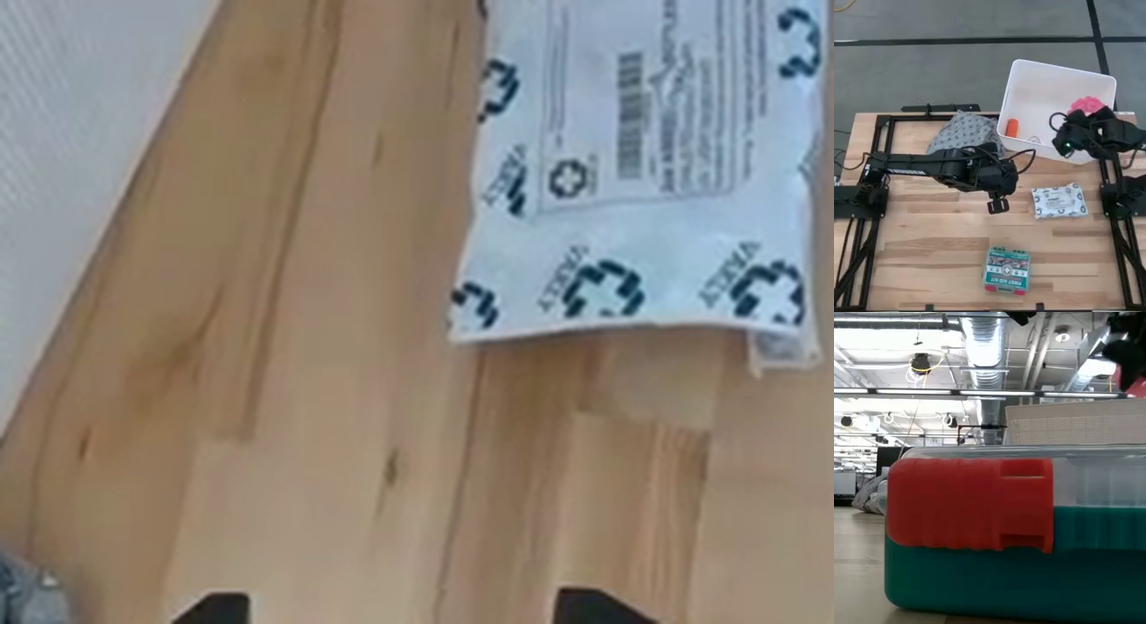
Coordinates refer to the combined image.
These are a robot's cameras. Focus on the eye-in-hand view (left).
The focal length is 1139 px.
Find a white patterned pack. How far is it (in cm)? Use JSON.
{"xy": [650, 79], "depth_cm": 35.4}
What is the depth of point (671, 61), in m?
0.352
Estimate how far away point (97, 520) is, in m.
0.421
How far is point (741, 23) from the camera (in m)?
0.345
